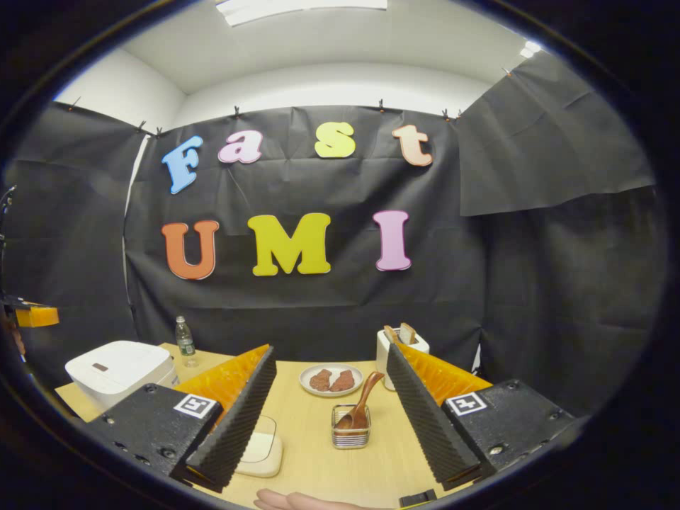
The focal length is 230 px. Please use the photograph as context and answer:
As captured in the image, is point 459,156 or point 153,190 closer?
point 153,190

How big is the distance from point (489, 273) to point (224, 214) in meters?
1.296

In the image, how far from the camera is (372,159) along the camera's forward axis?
3.476 ft

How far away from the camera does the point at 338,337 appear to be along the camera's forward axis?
98.3cm

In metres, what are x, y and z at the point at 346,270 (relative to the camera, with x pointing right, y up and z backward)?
(0.030, -0.077, -1.015)

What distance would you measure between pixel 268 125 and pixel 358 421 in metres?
1.403

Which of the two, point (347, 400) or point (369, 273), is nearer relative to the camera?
point (347, 400)

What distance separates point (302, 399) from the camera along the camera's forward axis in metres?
0.514

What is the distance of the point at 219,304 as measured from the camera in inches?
36.56

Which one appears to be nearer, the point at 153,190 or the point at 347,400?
the point at 347,400

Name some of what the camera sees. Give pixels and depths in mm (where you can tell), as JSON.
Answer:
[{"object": "holder", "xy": [351, 435]}, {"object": "spoon", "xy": [360, 408], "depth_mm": 359}, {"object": "plate", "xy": [331, 378], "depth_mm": 630}, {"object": "pale lidded dish", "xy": [262, 450]}, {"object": "toaster", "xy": [383, 353]}]

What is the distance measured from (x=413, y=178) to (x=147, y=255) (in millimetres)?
1368

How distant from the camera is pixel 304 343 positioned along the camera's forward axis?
97.6cm

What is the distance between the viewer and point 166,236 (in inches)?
32.28

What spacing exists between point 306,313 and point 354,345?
0.921 feet

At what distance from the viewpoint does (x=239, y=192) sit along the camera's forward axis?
956 mm

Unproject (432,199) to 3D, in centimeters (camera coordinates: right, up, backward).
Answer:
(46.2, 31.3, -104.2)

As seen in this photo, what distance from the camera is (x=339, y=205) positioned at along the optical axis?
102.4cm
